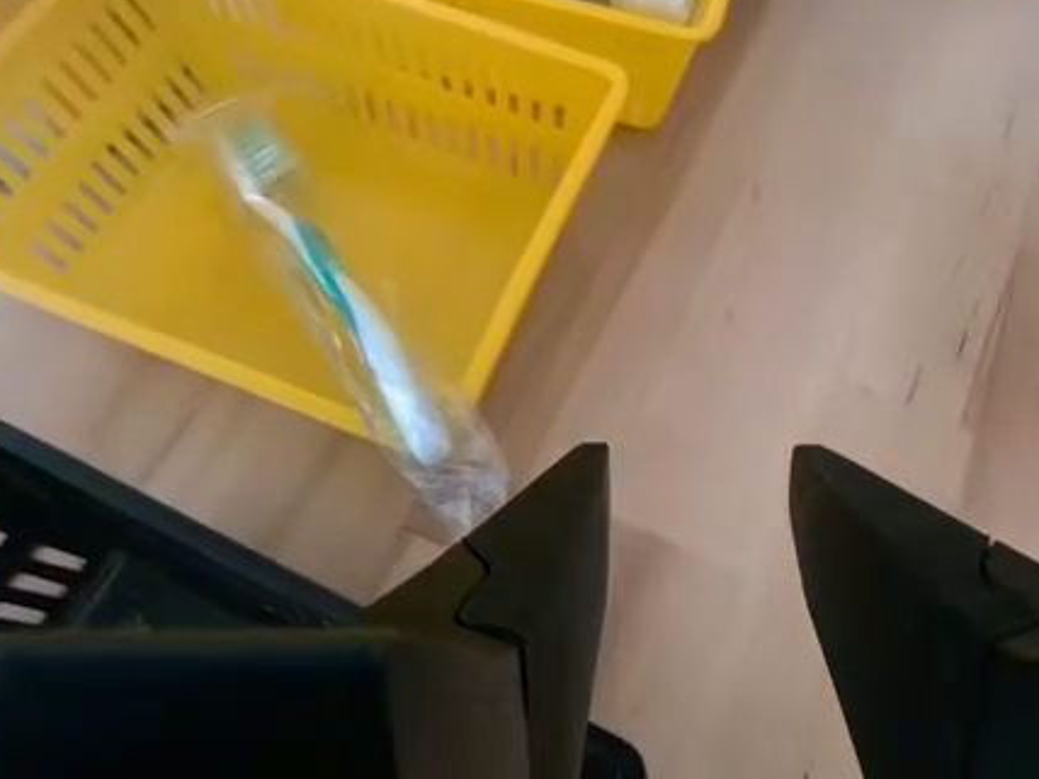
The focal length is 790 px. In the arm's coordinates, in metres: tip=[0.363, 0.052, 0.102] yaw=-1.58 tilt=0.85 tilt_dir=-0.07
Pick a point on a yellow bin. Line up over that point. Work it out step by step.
Yellow bin: pixel (20, 197)
Spot straight below the gripper: (646, 619)
Offset right in the picture ≈ -0.170 m
Offset up in the picture ≈ 0.099 m
Picture right, in the arm's axes = (cos(yaw), sin(yaw)) = (cos(-1.58), sin(-1.58)) = (-0.009, -1.000)
Picture up, in the arm's axes = (-sin(yaw), cos(yaw)) = (1.000, -0.009)
Move = offset right * picture right + offset up * picture up = -0.170 * (-0.009, -1.000) + 0.099 * (1.000, -0.009) = (0.101, 0.169) m
Target = tip + move = (0.363, 0.052) + (0.101, 0.169) = (0.464, 0.221) m
Length of the move = sqrt(0.101^2 + 0.169^2) = 0.197 m
Lined up before moving (within 0.02 m)? 0.197 >= 0.02, so no
